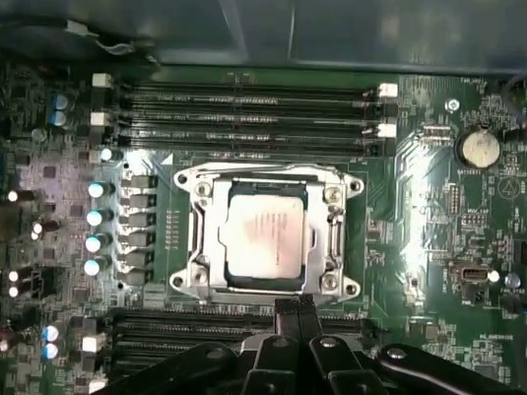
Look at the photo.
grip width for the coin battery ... 23 millimeters
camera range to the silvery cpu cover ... 206 millimeters
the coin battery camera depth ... 208 millimeters
